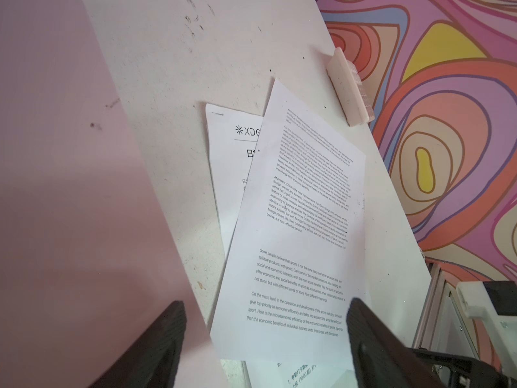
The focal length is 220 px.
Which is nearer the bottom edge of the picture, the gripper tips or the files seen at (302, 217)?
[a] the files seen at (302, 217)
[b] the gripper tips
b
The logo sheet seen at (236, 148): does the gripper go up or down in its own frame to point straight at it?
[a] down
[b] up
b
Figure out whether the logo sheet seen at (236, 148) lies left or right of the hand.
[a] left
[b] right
a
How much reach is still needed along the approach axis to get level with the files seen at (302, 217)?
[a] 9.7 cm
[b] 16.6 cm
b
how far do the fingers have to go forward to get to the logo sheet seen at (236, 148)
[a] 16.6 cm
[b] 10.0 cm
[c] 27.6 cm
a
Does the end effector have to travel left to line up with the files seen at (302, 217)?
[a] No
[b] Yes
a
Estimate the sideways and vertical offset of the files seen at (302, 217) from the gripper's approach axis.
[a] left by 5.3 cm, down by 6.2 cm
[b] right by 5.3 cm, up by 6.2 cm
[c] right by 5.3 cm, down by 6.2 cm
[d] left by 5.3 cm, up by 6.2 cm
c
